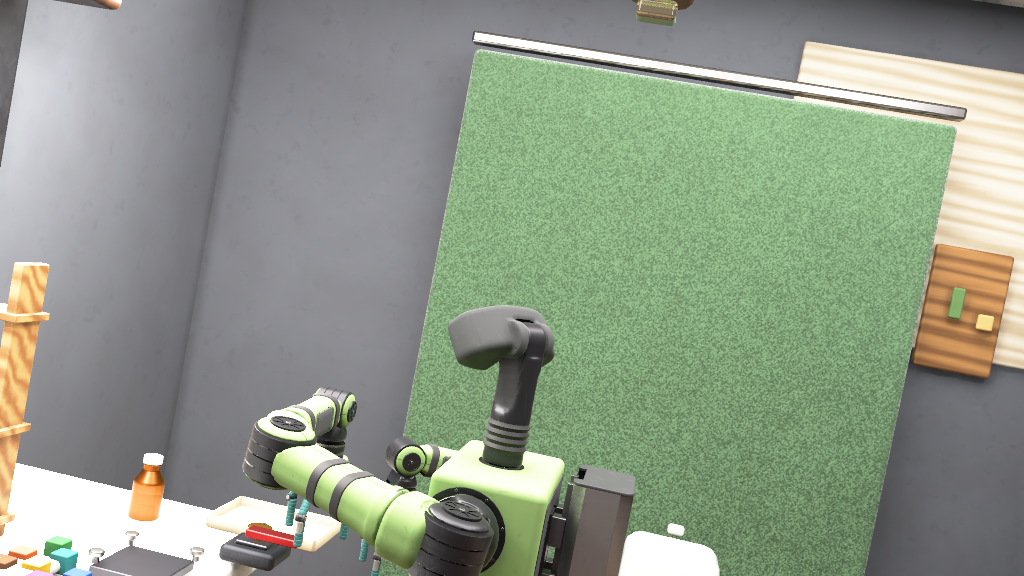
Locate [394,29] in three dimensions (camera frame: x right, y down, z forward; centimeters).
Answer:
(-41.4, -91.2, 337.3)

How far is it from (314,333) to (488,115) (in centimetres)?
101.1

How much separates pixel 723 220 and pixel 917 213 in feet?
1.909

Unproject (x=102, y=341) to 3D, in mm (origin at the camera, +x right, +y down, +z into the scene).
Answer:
(-1264, 165, 2952)

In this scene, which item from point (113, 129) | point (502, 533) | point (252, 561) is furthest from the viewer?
point (113, 129)

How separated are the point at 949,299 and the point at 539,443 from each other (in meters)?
1.398

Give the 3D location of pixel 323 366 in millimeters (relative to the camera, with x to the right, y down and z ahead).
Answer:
(-676, 281, 3428)

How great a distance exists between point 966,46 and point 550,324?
1.617 meters

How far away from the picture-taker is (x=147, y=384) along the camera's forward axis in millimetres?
3276

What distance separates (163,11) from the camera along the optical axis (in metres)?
2.930

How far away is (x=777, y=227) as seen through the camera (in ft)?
9.817

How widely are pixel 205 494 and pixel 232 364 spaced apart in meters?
0.490

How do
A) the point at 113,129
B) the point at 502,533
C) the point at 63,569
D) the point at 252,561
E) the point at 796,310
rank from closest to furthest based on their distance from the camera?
1. the point at 502,533
2. the point at 63,569
3. the point at 252,561
4. the point at 113,129
5. the point at 796,310

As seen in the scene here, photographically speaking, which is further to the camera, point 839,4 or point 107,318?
point 839,4

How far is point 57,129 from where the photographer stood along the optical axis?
254.4cm

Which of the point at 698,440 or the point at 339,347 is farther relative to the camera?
the point at 339,347

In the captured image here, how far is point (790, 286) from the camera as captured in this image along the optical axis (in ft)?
9.805

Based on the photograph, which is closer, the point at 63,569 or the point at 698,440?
the point at 63,569

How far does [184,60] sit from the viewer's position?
3105mm

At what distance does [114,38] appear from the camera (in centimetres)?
271.3

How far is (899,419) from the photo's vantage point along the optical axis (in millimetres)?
3136

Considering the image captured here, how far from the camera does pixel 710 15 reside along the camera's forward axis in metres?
3.210

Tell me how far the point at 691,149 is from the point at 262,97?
1548 mm
